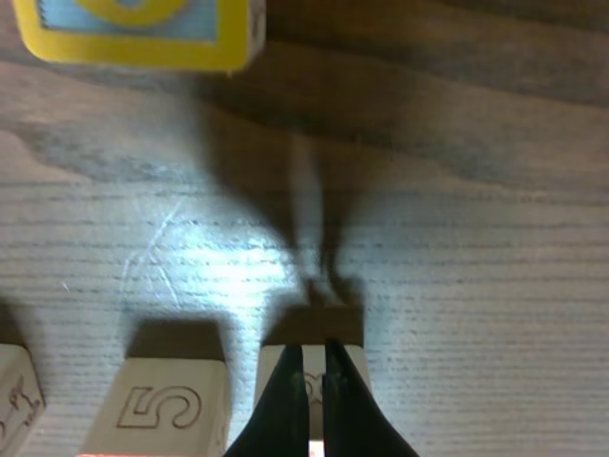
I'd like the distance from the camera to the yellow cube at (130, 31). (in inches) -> approx. 2.1 inches
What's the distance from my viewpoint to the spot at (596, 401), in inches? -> approx. 5.2 inches
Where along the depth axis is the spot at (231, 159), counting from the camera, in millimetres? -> approx. 92 millimetres
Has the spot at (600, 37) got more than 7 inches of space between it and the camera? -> nope
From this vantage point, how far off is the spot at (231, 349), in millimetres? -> approx. 118 millimetres
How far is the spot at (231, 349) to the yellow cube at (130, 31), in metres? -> approx. 0.089 metres
